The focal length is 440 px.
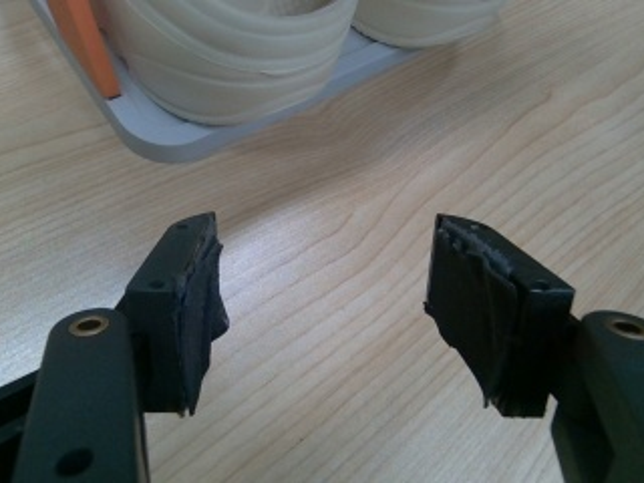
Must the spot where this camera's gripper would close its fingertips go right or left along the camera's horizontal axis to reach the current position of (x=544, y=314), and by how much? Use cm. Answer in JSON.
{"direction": "right", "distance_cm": 3.7}

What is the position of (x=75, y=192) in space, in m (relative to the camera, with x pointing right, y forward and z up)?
(-0.092, 0.154, 0.018)

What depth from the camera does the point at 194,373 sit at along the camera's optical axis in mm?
79

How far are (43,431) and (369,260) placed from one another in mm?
145

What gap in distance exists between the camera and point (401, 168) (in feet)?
0.68

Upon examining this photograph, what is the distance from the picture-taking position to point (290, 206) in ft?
0.59

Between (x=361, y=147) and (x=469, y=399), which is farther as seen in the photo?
(x=361, y=147)

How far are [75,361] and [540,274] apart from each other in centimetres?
7.5

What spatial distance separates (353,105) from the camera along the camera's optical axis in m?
0.21

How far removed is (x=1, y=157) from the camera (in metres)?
0.15

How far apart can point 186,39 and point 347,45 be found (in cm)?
10.0

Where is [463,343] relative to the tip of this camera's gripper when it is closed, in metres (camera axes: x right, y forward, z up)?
(0.030, -0.018, -0.019)

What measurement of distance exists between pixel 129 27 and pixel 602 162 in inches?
9.69

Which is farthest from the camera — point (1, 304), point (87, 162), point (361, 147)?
point (361, 147)

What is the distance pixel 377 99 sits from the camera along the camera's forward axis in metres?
0.22

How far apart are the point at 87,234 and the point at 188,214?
0.120 ft

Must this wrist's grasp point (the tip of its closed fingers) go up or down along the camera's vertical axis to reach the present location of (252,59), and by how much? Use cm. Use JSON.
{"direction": "up", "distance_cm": 6.1}

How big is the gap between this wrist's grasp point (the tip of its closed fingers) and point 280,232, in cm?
6.5

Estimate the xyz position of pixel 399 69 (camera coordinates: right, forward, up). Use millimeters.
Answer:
(40, 232, 90)

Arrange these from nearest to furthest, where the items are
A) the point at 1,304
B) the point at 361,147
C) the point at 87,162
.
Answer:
the point at 1,304 < the point at 87,162 < the point at 361,147

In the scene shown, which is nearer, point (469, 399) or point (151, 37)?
point (151, 37)

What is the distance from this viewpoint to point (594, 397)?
0.07 metres

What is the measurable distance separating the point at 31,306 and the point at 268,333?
80mm

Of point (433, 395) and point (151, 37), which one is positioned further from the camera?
point (433, 395)

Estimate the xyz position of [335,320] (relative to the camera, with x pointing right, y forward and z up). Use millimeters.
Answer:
(5, 167, -30)

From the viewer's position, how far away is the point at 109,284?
14.6cm

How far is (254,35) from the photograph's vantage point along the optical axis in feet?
0.44
